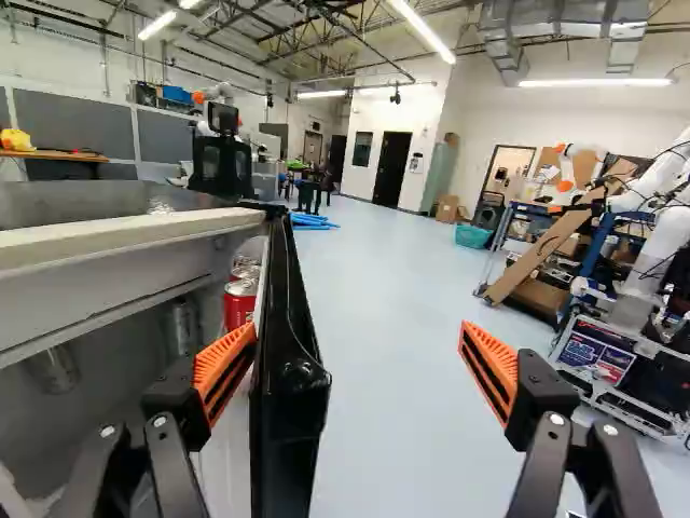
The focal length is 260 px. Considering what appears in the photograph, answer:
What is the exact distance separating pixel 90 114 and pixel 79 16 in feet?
15.017

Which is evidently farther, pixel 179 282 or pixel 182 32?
pixel 182 32

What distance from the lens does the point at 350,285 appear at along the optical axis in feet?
7.172

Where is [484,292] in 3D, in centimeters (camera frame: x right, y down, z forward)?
(112.3, 21.8, 224.3)

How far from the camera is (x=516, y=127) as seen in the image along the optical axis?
5.423 meters

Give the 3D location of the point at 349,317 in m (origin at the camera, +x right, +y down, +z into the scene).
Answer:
(-0.038, 0.326, 1.692)

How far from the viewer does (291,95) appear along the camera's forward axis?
7111mm

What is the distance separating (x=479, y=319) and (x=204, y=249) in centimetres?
199.1

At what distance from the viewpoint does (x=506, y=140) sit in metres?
5.599

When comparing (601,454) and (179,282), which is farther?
(179,282)

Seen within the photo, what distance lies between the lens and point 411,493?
775mm

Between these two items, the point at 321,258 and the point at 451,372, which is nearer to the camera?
the point at 451,372

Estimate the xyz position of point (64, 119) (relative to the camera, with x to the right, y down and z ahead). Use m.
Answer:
(-2.442, -1.244, 2.060)

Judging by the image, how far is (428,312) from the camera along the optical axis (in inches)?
77.61

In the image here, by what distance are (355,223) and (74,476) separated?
455.0 cm

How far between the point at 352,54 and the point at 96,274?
28.872 ft

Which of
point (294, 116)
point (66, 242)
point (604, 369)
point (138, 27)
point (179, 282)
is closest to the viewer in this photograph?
point (66, 242)

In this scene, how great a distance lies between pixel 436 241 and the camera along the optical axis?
14.147 feet

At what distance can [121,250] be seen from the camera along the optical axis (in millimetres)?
297

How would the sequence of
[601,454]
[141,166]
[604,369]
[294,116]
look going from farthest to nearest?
[294,116], [141,166], [604,369], [601,454]

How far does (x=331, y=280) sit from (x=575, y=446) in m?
2.138

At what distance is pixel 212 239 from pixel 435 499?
37.92 inches

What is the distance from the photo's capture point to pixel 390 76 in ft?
21.008
